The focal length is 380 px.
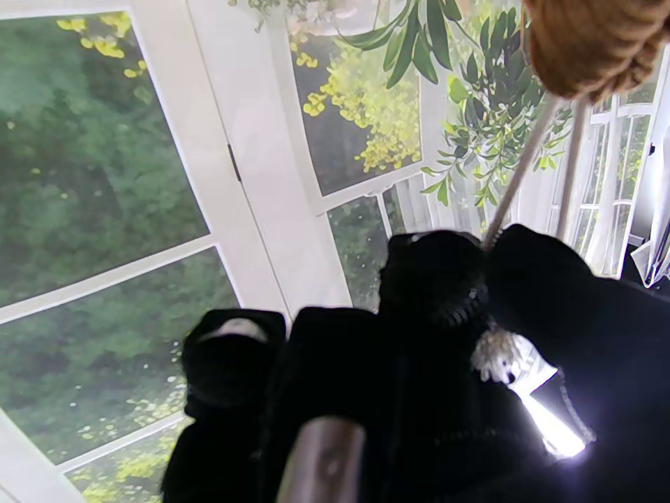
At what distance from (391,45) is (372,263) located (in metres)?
0.278

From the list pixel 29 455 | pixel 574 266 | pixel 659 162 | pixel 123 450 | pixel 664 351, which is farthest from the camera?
pixel 659 162

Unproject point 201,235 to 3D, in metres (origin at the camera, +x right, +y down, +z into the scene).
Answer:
(-0.134, -0.017, 0.408)

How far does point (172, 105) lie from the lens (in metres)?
0.357

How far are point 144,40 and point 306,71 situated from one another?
0.148m

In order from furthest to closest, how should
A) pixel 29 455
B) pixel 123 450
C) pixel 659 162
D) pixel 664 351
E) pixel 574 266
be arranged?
1. pixel 659 162
2. pixel 123 450
3. pixel 29 455
4. pixel 574 266
5. pixel 664 351

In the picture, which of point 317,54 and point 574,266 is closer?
point 574,266

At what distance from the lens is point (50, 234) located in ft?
1.134

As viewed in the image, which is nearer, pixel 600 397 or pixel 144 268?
pixel 600 397

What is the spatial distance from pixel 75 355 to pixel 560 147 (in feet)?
2.650

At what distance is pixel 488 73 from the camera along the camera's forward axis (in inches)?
21.07

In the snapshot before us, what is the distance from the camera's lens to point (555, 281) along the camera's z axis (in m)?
0.081

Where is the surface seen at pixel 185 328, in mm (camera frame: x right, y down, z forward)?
(-158, 83, 431)

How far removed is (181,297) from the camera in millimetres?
419

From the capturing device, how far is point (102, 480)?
438mm

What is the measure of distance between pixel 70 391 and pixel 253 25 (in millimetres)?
388

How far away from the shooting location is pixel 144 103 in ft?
1.137

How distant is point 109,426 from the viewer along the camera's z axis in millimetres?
423

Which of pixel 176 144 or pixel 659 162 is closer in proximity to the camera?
pixel 176 144

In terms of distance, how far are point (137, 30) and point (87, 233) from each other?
6.93 inches

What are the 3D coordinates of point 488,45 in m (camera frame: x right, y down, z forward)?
(0.219, -0.292, 0.515)

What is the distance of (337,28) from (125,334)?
379 millimetres

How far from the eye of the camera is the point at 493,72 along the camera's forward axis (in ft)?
1.767
